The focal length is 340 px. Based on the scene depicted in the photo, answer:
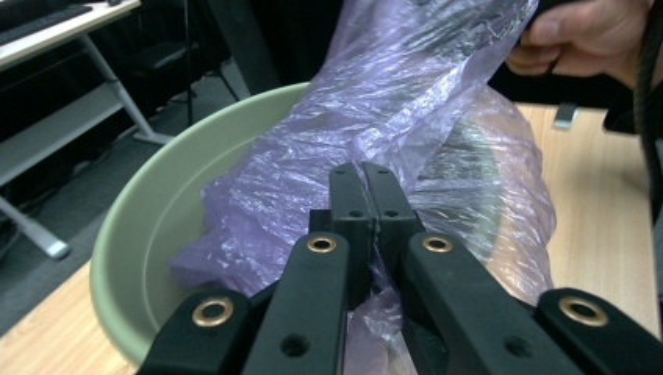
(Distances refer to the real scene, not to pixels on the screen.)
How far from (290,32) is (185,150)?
1.35 m

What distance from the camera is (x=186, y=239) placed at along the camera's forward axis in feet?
0.79

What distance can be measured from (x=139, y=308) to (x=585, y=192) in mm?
435

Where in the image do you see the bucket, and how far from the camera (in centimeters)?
[147, 227], 21.2 centimeters

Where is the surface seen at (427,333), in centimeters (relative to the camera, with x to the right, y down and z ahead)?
(2.1, 3.2, 7.4)

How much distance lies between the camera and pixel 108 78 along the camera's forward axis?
1.76 metres

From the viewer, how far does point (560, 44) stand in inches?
10.36

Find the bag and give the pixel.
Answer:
(407,100)

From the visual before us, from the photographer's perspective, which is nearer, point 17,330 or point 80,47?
point 17,330

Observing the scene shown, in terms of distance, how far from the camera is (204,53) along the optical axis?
2018mm

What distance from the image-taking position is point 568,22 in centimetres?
22.0

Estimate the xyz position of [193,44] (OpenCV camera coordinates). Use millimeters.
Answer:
(-758, -784, 1847)

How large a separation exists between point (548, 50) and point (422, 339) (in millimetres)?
278

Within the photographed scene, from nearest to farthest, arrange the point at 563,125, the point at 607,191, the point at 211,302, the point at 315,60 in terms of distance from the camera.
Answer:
the point at 211,302 → the point at 607,191 → the point at 563,125 → the point at 315,60

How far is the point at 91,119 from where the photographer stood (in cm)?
175.5

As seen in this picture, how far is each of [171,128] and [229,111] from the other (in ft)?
6.60

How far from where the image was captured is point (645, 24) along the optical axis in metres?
0.23

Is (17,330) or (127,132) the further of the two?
(127,132)

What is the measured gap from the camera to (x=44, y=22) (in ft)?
4.43
